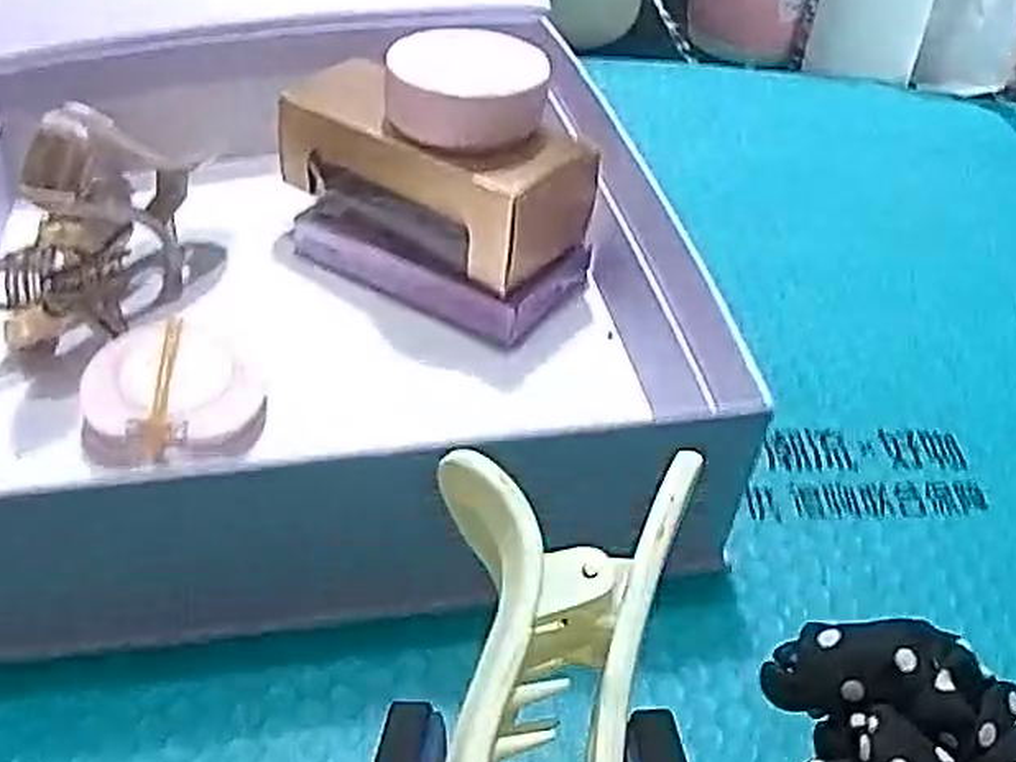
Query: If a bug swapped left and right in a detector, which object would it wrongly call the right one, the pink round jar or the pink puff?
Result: The pink puff
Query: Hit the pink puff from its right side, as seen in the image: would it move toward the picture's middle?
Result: No
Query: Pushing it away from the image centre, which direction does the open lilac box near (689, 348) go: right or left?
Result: Right
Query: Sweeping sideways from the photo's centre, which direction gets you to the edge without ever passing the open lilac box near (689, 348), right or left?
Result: Left
